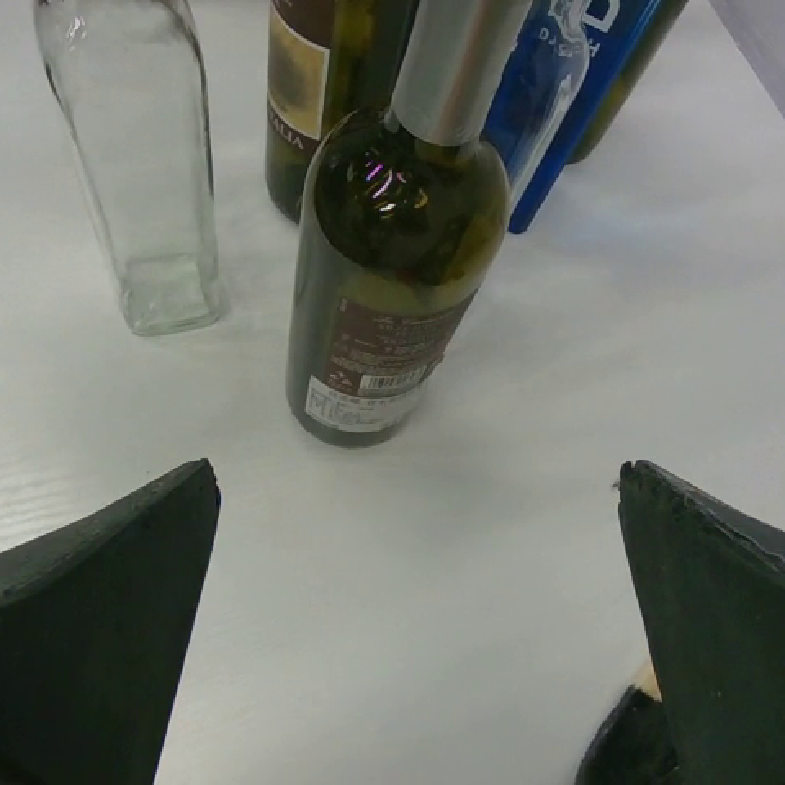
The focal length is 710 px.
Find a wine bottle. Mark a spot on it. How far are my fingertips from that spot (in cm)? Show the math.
Where the fingertips would meet: pixel (415, 474), depth ≈ 15.0 cm
Wine bottle: pixel (404, 211), depth ≈ 22.6 cm
Forward = object depth − fingertip depth = 22.6 − 15.0 = 7.6 cm
Right of the fingertips ≈ -0.4 cm
Down from the fingertips ≈ -7.5 cm
Straight-line distance = √(forward² + right² + down²) = √(7.6² + (-0.4)² + (-7.5)²) = 10.7 cm
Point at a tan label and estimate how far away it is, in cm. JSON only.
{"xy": [298, 48], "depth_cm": 32.8}
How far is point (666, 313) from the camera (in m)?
0.494
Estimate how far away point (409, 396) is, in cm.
34.3
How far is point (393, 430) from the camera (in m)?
0.413
